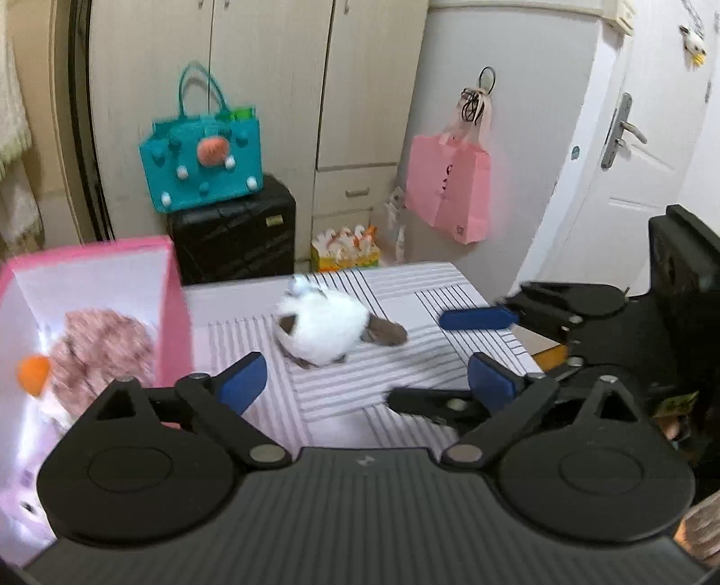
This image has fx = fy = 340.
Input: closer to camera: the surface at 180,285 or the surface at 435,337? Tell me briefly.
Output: The surface at 180,285 is nearer the lens.
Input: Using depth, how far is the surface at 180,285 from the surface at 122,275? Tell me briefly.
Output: Looks like 2.4 inches.
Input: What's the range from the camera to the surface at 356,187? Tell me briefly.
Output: I'd estimate 48.3 inches.
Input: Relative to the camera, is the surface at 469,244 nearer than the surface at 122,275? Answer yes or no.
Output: No
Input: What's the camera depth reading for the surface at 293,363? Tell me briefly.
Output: 12.6 inches or so.
